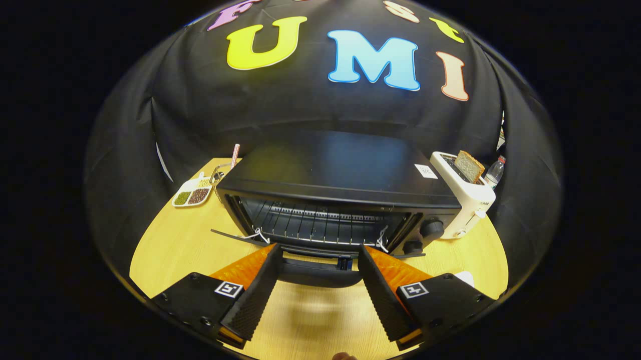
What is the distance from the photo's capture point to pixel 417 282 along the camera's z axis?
0.203 ft

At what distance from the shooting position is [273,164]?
0.698ft

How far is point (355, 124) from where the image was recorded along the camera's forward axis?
53.8cm

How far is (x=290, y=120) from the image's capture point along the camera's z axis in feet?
1.713

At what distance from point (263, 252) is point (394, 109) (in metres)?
0.614

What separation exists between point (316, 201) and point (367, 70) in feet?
1.792

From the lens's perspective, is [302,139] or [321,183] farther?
[302,139]

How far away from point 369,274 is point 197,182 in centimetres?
54.4

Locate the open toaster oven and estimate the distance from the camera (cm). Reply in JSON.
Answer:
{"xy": [335, 194], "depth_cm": 16.7}

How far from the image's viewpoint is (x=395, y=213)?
0.542 ft

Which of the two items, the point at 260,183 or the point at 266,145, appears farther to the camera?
the point at 266,145

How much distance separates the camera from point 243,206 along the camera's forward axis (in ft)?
0.674

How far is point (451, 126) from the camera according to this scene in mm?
499

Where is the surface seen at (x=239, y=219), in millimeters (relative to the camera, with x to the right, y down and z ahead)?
(-130, 64, 216)

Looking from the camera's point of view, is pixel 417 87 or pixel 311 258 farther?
pixel 417 87

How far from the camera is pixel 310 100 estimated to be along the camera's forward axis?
0.481 meters

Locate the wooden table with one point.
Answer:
(175, 245)

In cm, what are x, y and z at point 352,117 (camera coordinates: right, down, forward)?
(9.8, -26.4, 52.3)

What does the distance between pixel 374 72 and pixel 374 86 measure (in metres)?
0.065
